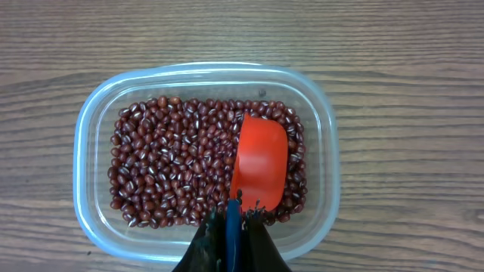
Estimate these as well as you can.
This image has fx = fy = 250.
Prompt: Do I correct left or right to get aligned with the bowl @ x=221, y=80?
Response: That's left.

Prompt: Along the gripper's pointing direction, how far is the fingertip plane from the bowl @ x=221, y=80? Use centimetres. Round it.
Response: 8 cm from the fingertips.

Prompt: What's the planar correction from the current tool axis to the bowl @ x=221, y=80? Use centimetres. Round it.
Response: Move the gripper 1 cm to the left and 4 cm up.

